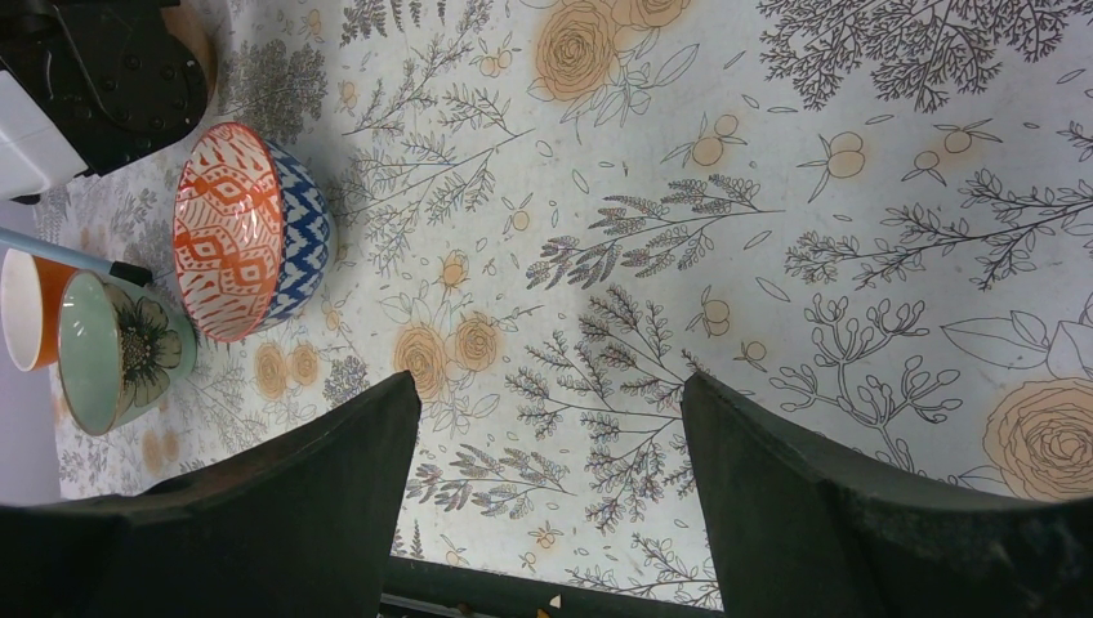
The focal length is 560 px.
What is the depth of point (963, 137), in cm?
16.5
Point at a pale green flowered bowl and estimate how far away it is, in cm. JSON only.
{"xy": [126, 354], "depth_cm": 36.7}
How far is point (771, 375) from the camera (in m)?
0.199
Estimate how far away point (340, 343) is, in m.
0.334
